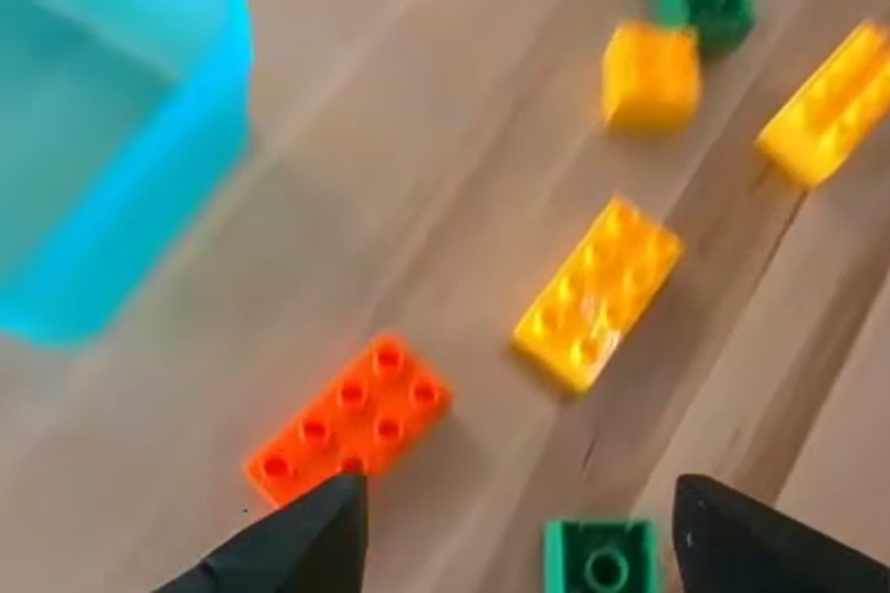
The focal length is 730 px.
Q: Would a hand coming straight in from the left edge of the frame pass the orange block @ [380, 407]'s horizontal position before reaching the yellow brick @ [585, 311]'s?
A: Yes
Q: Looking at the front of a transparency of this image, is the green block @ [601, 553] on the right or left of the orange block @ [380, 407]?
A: Right
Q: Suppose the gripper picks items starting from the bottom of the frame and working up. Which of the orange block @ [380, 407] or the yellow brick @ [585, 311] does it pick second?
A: The yellow brick
